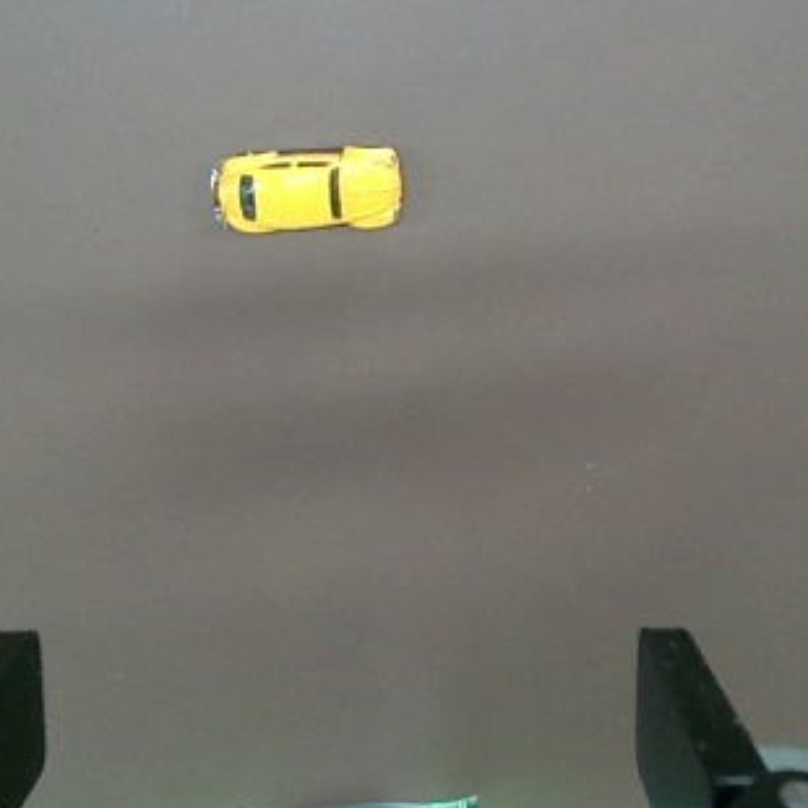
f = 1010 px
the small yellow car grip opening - 4 cm
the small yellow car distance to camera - 57 cm
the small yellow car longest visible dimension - 11 cm
